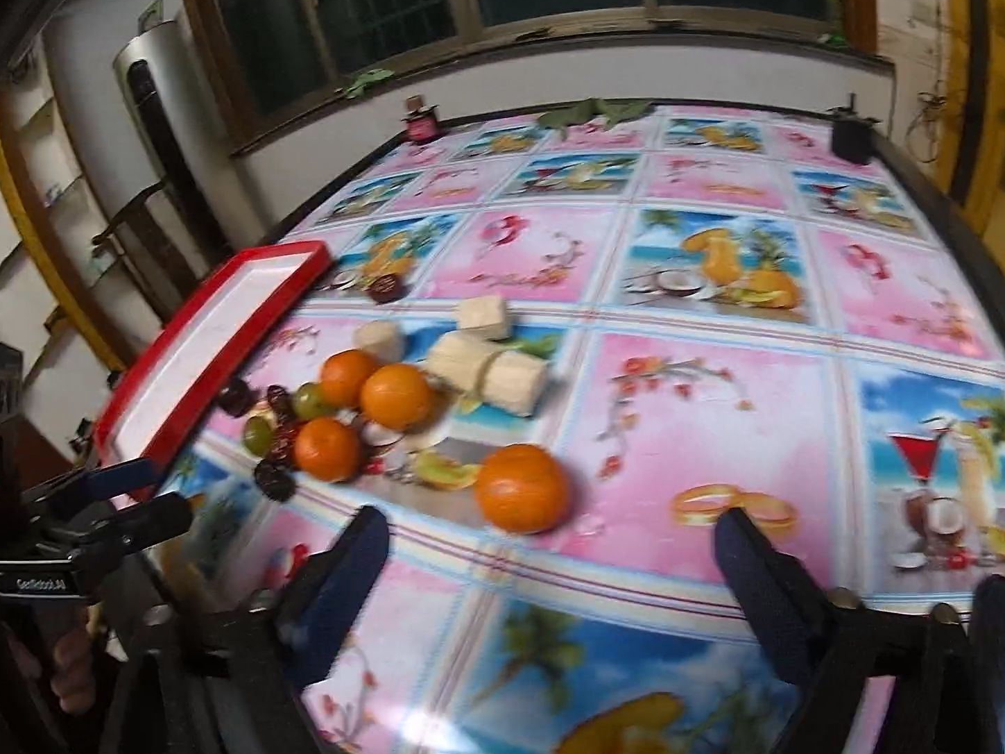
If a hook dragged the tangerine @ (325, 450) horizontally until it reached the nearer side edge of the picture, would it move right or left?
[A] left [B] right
A
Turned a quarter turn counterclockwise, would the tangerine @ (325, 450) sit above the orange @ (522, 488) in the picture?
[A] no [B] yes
A
